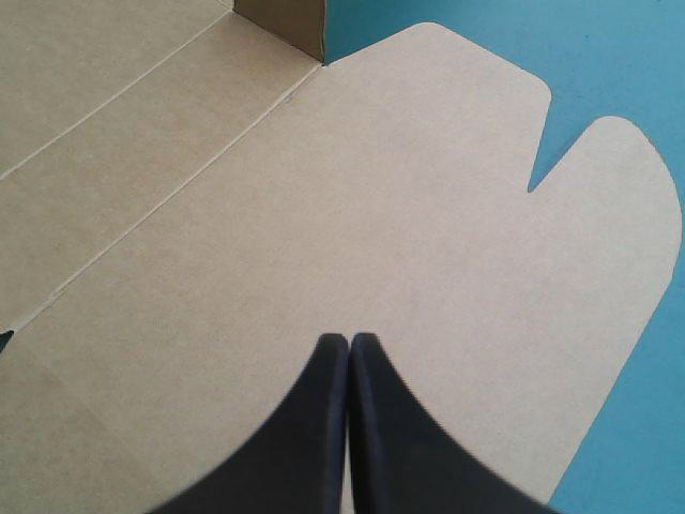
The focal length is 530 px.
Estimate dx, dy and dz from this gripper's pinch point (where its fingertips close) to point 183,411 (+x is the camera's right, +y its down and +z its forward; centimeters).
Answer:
(-8.4, 6.2, 15.8)

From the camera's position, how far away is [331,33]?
16.68 inches

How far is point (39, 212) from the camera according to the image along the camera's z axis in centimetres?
33.4

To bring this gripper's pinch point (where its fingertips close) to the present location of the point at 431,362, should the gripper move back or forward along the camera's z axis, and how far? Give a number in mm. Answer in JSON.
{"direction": "forward", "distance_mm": 176}

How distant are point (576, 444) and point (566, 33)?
0.323 metres

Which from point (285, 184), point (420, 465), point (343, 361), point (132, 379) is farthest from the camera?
point (285, 184)

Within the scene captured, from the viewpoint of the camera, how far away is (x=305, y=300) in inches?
12.30

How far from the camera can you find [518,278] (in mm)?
326

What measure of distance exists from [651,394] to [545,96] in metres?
0.219

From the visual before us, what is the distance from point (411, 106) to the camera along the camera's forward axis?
0.389 meters

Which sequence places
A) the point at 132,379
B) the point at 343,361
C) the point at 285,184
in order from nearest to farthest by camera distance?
1. the point at 343,361
2. the point at 132,379
3. the point at 285,184

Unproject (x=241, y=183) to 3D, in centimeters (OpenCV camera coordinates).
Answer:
(-6.6, -3.2, 35.0)

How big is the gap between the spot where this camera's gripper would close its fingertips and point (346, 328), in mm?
185

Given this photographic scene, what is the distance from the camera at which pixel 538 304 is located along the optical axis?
31.9 centimetres

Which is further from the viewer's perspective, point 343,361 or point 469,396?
point 469,396

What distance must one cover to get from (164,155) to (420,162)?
0.570 ft

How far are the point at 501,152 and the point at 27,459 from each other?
33.6 cm

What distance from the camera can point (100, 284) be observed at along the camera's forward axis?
313 mm

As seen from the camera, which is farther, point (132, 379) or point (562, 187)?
point (562, 187)

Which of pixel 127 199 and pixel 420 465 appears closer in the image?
pixel 420 465

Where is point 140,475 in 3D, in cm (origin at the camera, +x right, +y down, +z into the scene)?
(-10.0, 12.1, 26.5)

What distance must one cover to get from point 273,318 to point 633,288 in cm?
21.9

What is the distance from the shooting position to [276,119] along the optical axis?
0.377 m

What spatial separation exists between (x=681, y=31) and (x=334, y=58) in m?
0.293

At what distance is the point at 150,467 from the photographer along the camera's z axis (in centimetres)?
26.7

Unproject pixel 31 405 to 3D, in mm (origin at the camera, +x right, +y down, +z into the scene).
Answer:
(-163, 91, 280)

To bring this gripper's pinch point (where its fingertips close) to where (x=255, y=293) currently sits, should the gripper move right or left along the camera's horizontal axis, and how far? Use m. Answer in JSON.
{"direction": "left", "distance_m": 0.052}
